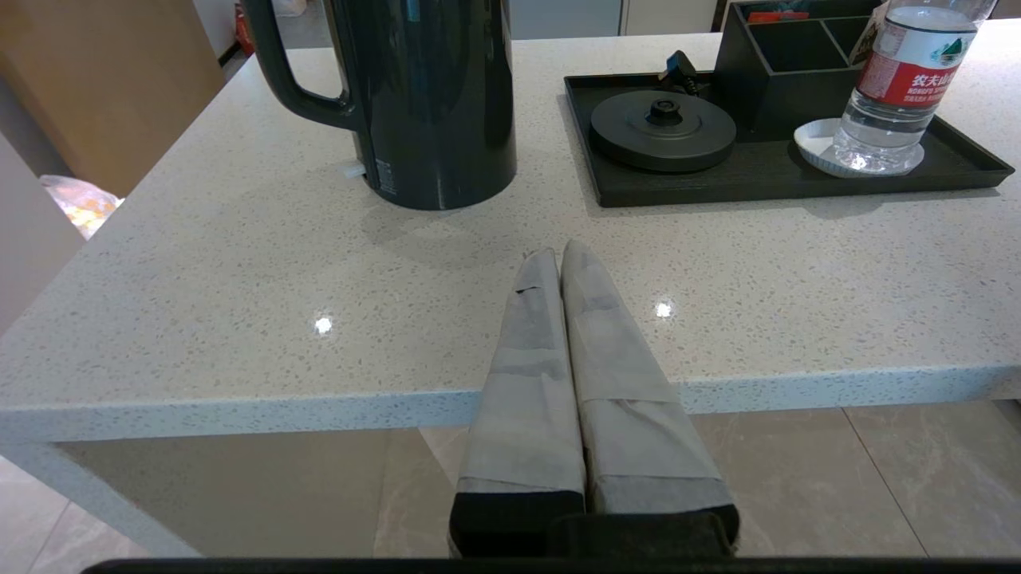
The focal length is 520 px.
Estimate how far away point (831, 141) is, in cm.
49.2
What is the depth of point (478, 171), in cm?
41.7
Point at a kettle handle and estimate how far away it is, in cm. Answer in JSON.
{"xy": [328, 110], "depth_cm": 36.3}
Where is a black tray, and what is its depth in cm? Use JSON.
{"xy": [767, 172], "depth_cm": 46.9}
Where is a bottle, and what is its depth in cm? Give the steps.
Location: (930, 26)
Endpoints: (869, 58), (943, 93)
Size in pixels = √((943 − 869)² + (93 − 58)²) = 82 px
Actual size ≈ 6.1 cm
Depth = focal length × actual size ÷ size in pixels = 520 × 6.1 ÷ 82 = 38.7 cm
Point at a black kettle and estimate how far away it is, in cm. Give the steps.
Location: (423, 106)
Endpoints: (283, 104), (512, 104)
Size in pixels = 512 − 283 = 229 px
Actual size ≈ 16.7 cm
Depth = focal length × actual size ÷ size in pixels = 520 × 16.7 ÷ 229 = 37.9 cm
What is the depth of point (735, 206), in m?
0.443
